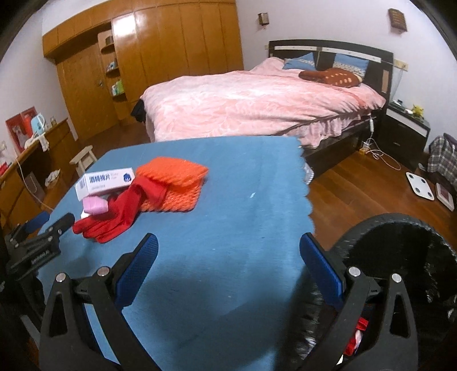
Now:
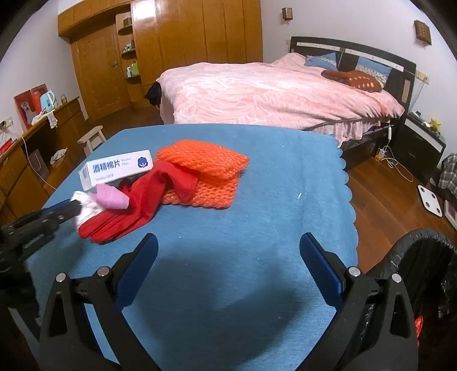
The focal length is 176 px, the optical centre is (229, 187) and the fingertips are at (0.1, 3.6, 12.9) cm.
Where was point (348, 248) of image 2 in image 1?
[297, 238]
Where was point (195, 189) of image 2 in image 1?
[165, 197]
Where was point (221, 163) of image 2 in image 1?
[181, 174]
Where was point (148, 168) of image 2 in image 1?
[131, 182]
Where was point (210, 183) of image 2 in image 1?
[177, 192]
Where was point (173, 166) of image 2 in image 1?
[148, 180]
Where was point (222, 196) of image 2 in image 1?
[185, 201]
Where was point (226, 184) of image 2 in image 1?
[189, 191]
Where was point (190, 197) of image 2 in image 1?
[159, 203]
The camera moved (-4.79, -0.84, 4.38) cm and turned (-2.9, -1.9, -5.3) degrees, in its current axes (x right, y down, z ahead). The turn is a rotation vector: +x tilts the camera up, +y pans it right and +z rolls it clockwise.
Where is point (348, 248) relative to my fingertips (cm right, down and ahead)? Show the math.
Match in image 1: (297, 238)
Lens distortion: too large to triangulate
Depth ≈ 15.8 cm
Right of the camera ≈ 13.7 cm
Down from the camera ≈ 7.1 cm
From the fingertips = (right, down, depth) − fingertips = (13.7, 7.1, 15.8) − (0.1, 3.6, 12.9) = (13.6, 3.5, 2.9) cm
Between the fingers? no
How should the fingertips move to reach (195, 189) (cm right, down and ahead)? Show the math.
Match in image 1: (165, 197)
Lens distortion: too large to triangulate
Depth ≈ 20.4 cm
Right of the camera = (x − centre x) × depth ÷ focal length = (195 − 229) × 20.4 ÷ 176 = -3.9 cm
Down from the camera = (y − centre y) × depth ÷ focal length = (189 − 187) × 20.4 ÷ 176 = 0.2 cm
From the fingertips = (right, down, depth) − fingertips = (-3.9, 0.2, 20.4) − (0.1, 3.6, 12.9) = (-4.0, -3.4, 7.5) cm
Between the fingers? no
